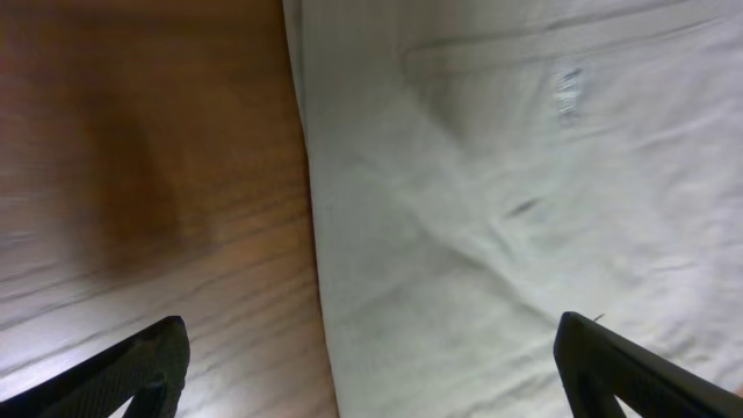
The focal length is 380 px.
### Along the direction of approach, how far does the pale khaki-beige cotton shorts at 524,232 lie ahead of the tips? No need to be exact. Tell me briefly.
0.08 m ahead.

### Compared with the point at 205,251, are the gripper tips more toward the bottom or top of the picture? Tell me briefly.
The gripper tips are closer to the bottom edge than the point at 205,251.

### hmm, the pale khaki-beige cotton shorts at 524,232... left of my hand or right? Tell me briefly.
Right, no doubt.

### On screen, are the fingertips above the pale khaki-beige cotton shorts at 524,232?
No.

